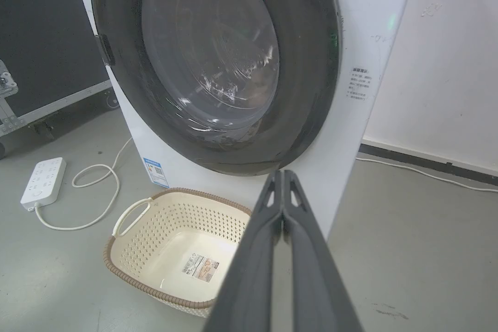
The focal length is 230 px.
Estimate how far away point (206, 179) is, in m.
0.637
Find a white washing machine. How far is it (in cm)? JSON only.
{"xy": [246, 76], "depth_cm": 42.9}
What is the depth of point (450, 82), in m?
0.735
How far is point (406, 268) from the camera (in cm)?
60.7
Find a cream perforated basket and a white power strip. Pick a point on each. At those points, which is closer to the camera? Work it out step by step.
Cream perforated basket: pixel (168, 255), depth: about 60.4 cm
White power strip: pixel (41, 192), depth: about 72.4 cm
Comparison: 60.4 < 72.4
Closer to the camera: cream perforated basket
